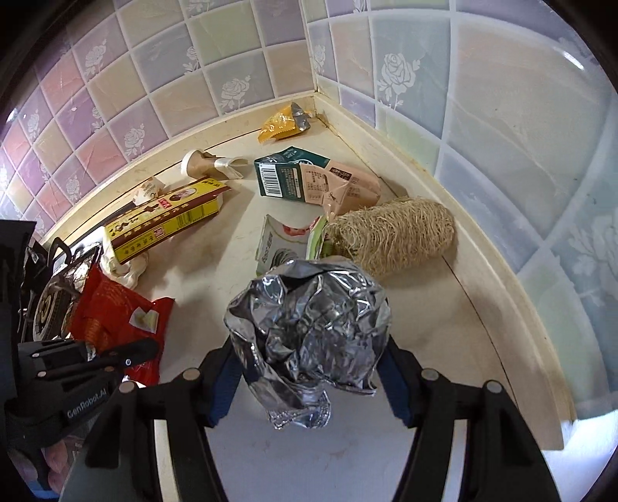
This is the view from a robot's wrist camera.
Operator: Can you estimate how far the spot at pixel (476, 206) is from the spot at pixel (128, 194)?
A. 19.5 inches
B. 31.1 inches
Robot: A
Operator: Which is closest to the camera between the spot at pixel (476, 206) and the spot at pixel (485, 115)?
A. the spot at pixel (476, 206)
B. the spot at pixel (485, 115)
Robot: B
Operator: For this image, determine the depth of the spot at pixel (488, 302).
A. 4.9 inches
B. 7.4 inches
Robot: A
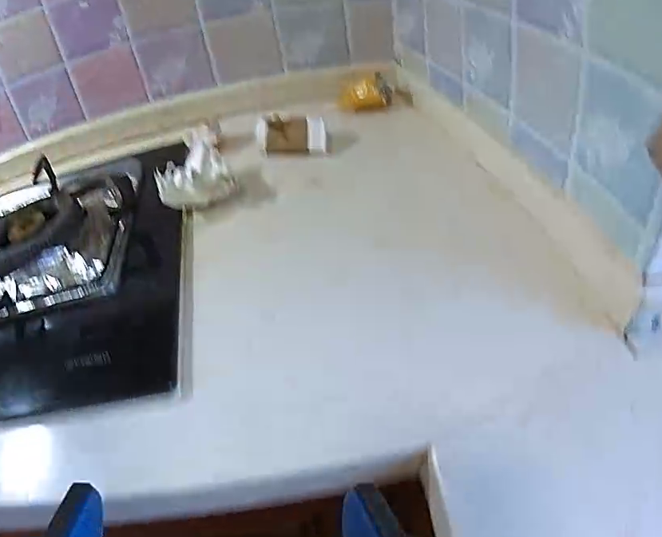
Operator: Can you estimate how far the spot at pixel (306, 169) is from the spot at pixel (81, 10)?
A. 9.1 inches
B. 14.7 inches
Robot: B
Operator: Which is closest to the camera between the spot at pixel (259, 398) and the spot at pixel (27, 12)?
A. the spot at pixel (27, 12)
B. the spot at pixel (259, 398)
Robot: B
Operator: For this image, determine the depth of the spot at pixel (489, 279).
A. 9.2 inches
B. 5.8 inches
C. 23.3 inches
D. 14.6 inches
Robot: D
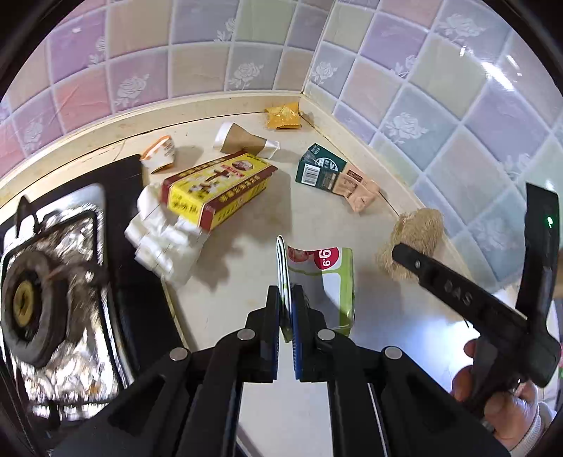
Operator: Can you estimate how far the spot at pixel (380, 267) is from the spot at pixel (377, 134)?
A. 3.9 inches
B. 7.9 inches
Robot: B
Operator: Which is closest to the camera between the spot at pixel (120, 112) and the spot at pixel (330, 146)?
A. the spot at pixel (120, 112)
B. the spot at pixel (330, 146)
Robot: A
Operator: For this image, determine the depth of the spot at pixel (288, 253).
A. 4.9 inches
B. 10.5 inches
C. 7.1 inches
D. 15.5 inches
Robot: A
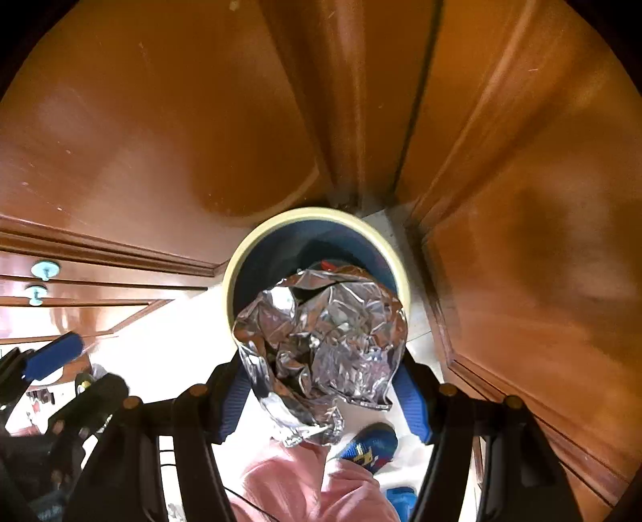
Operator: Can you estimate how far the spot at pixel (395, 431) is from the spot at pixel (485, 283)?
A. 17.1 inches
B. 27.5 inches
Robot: A
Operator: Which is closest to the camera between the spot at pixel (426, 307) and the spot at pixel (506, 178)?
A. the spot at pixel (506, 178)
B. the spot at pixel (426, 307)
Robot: A
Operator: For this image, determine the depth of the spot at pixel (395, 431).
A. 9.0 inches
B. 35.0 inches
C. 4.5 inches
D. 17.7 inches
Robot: D
